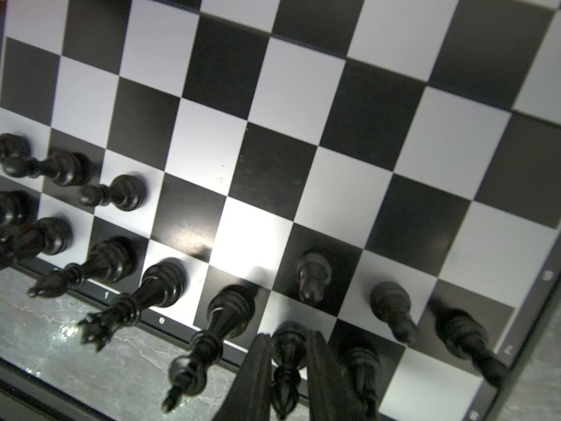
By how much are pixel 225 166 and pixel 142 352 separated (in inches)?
4.82

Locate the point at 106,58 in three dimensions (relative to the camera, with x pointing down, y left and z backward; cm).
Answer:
(-6.4, 7.8, -10.8)

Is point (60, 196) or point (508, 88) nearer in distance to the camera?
point (508, 88)

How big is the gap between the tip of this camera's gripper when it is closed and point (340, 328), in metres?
0.03

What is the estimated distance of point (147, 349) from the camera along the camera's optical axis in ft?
0.47

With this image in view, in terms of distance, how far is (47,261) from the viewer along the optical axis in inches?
5.05

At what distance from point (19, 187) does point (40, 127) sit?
33mm

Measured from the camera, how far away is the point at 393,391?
10.4 centimetres

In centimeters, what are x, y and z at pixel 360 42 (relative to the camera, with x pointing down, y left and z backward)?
(-6.0, -3.1, -8.8)

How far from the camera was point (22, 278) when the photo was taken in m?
0.15

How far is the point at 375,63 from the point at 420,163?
40mm

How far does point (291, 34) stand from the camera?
92mm

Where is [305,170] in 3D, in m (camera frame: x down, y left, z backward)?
(-0.016, -0.010, -0.098)

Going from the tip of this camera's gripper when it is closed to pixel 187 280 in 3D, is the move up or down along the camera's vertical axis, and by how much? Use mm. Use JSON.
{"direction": "up", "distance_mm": 18}

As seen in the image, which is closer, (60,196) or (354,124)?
(354,124)

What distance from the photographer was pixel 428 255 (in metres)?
0.09

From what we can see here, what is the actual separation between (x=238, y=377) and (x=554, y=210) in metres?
0.12

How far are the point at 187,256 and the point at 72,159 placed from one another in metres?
0.07

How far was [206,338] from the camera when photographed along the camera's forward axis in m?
0.09

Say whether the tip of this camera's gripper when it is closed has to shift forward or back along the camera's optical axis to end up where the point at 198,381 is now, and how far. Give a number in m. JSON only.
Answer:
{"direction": "back", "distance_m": 0.021}

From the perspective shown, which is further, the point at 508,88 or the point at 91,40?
the point at 91,40

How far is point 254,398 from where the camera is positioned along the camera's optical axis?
2.49 inches

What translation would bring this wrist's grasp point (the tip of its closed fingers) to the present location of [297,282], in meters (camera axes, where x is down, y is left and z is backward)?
(-0.020, -0.006, -0.010)

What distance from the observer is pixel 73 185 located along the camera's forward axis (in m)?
0.12

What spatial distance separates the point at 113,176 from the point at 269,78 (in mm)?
85
